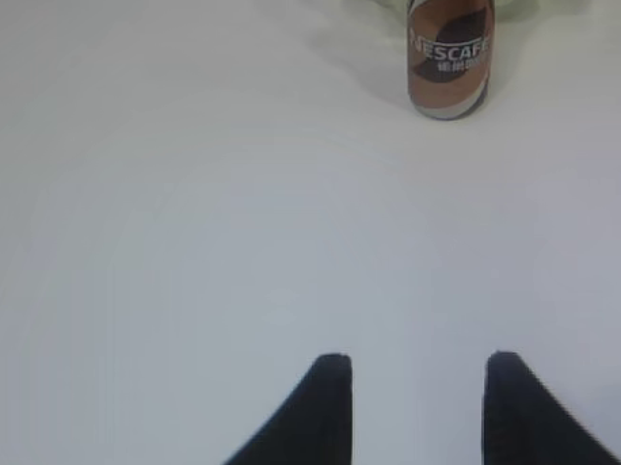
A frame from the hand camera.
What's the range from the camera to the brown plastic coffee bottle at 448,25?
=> 0.410 m.
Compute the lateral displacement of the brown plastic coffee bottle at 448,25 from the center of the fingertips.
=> Right: 0.022 m.
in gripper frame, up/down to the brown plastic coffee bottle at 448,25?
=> Up: 0.041 m.
